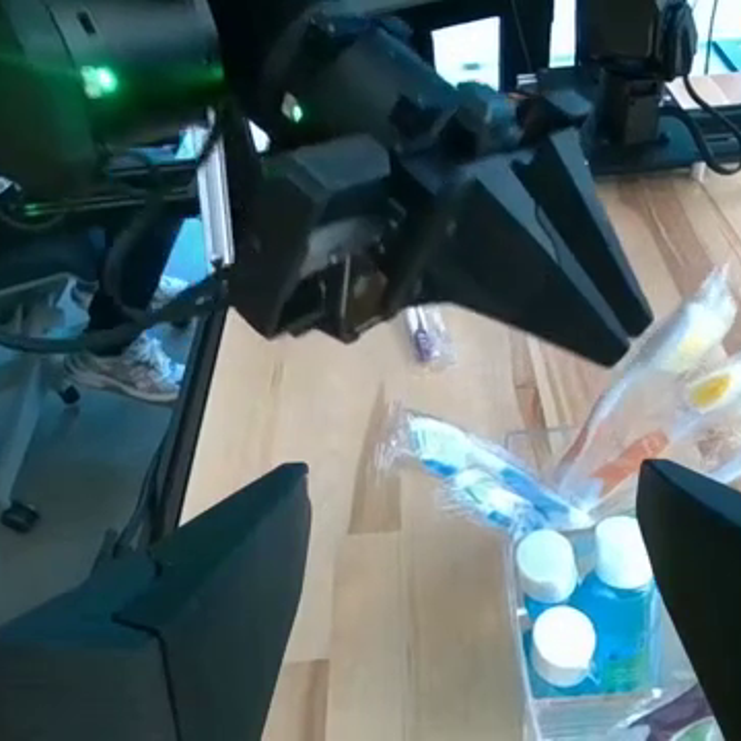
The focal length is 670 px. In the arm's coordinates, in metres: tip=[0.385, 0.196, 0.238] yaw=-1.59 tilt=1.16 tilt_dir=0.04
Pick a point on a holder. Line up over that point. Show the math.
Holder: pixel (585, 606)
Where the gripper would land: below the image
Error right in the image ~ 0.031 m
Error up in the image ~ 0.058 m
Image right, in the arm's axes = (cos(yaw), sin(yaw)) = (cos(-1.59), sin(-1.59)) = (-0.019, -1.000)
Image up, in the arm's axes = (-sin(yaw), cos(yaw)) = (1.000, -0.019)
Move = error right * image right + error up * image up = 0.031 * (-0.019, -1.000) + 0.058 * (1.000, -0.019) = (0.057, -0.032) m
Target = tip + move = (0.385, 0.196) + (0.057, -0.032) = (0.442, 0.164) m
Length of the move = sqrt(0.057**2 + (-0.032)**2) = 0.065 m
Lined up before moving (within 0.02 m)? 0.065 >= 0.02, so no
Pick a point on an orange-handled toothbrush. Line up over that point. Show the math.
Orange-handled toothbrush: pixel (678, 348)
Where the gripper would land: below the image
Error right in the image ~ 0.073 m
Error up in the image ~ 0.115 m
Image right, in the arm's axes = (cos(yaw), sin(yaw)) = (cos(-1.59), sin(-1.59)) = (-0.019, -1.000)
Image up, in the arm's axes = (-sin(yaw), cos(yaw)) = (1.000, -0.019)
Move = error right * image right + error up * image up = 0.073 * (-0.019, -1.000) + 0.115 * (1.000, -0.019) = (0.114, -0.075) m
Target = tip + move = (0.385, 0.196) + (0.114, -0.075) = (0.499, 0.121) m
Length of the move = sqrt(0.114**2 + (-0.075)**2) = 0.136 m
Lined up before moving (within 0.02 m)? 0.136 >= 0.02, so no
